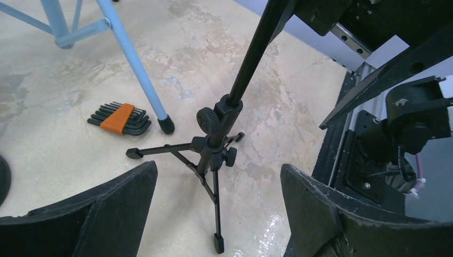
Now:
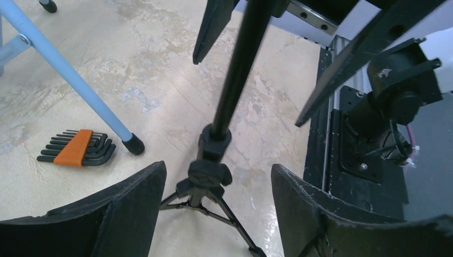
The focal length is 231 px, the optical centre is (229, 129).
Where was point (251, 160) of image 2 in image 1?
[265, 159]
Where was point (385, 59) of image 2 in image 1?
[404, 90]
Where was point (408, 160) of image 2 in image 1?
[412, 190]
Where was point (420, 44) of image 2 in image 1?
[440, 82]
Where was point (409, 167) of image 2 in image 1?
[412, 197]
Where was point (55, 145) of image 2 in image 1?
[102, 112]
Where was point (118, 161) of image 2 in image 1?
[151, 136]
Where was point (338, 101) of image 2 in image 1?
[354, 123]
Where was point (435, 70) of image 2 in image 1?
[448, 108]
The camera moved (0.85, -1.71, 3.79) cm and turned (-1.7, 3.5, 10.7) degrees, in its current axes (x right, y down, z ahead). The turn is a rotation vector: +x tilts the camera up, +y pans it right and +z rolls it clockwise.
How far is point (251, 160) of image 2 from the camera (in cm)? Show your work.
In image 1: (265, 159)
Lens distortion: small
Without the rotation = (265, 159) rotated by (1.7, -3.5, -10.7) degrees = (255, 146)
Parallax in y = 146 - 160 = -14 px
Pixels from centre = 146 - 129 = 17 px
Depth = (focal length * move down - pixels from centre * move ahead) / parallax = (231 * (-1.71) - 17 * 3.79) / (-14) = (-395.01 - 64.43) / (-14) = -459.44 / (-14) = 32.8 cm
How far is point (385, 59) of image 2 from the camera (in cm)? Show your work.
In image 1: (404, 90)
Lens distortion: small
Without the rotation = (404, 90) rotated by (1.7, -3.5, -10.7) degrees = (374, 55)
Parallax in x = 374 - 385 = -11 px
Pixels from centre = 374 - 229 = 145 px
Depth = (focal length * move right - pixels from centre * move ahead) / parallax = (231 * 0.85 - 145 * 3.79) / (-11) = (196.35 - 549.55) / (-11) = -353.2 / (-11) = 32.1 cm
